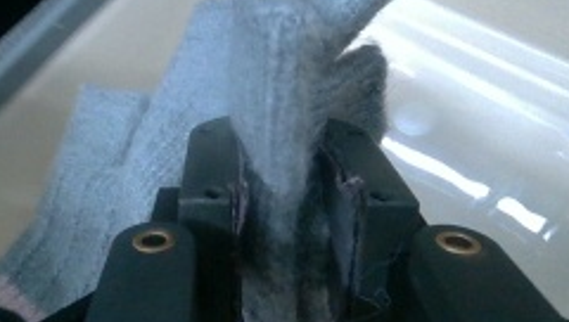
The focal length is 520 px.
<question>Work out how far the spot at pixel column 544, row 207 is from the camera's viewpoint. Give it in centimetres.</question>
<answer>18.9 centimetres</answer>
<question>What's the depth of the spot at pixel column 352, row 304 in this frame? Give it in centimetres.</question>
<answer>8.2 centimetres</answer>
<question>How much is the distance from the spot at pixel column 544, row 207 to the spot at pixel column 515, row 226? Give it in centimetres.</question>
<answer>1.2 centimetres</answer>
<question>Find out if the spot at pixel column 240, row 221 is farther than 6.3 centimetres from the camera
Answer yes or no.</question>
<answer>yes</answer>
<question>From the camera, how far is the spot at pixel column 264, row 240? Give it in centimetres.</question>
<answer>9.3 centimetres</answer>
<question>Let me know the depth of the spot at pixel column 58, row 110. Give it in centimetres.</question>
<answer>19.4 centimetres</answer>
